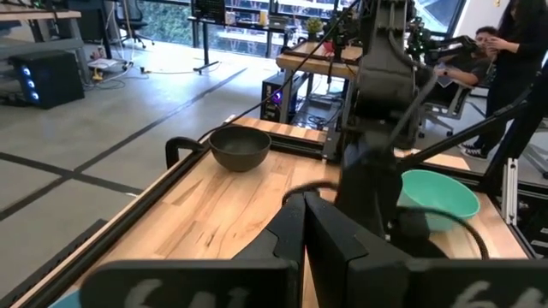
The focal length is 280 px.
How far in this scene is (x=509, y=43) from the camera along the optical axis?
7.243 ft

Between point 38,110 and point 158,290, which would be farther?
point 38,110

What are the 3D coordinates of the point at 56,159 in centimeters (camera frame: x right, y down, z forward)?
(-169.9, 2.3, 212.2)

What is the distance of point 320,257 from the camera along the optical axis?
80mm

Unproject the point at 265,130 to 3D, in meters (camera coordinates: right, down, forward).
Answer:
(-0.037, -0.084, 0.894)

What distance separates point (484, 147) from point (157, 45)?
218.10 inches

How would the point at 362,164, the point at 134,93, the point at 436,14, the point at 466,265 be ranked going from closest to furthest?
the point at 466,265, the point at 362,164, the point at 134,93, the point at 436,14

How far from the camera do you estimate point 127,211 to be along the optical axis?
510mm

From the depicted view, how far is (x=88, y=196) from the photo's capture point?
1.800m

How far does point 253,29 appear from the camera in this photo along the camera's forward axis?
404.3 centimetres

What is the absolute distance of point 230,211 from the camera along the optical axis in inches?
21.93

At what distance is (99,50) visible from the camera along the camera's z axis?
411.5 cm

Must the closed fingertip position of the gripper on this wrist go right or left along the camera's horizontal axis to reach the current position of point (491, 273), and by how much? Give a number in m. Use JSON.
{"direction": "right", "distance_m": 0.017}

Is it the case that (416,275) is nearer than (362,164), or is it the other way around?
(416,275)

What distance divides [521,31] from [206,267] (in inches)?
120.15

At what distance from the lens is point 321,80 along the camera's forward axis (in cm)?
358.0

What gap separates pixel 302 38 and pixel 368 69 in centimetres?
287.2

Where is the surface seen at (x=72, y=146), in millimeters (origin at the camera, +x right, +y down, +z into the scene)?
(-1710, -82, 2298)

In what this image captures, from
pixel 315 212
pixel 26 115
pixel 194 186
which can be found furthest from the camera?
pixel 26 115

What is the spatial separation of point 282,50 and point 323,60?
1.457 ft

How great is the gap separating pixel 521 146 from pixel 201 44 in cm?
537.8

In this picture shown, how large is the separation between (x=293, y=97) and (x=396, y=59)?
8.120ft

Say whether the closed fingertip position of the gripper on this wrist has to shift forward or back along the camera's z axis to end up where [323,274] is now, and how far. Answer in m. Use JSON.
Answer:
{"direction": "back", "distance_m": 0.032}

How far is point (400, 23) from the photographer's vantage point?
1.191 feet

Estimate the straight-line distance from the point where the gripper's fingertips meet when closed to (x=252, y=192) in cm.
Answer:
51.4

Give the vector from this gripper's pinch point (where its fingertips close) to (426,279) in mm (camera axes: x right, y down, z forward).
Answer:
(9, -3, -74)

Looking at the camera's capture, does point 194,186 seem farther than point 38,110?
No
